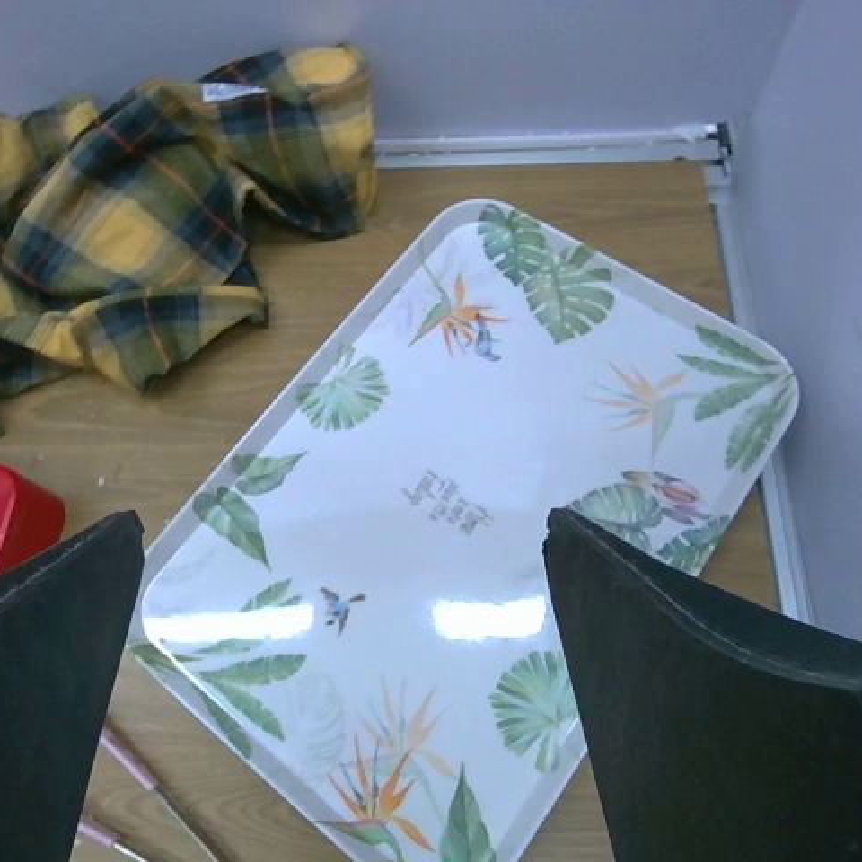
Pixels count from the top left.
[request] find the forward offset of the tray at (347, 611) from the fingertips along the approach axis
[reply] Approx. 5.3 in
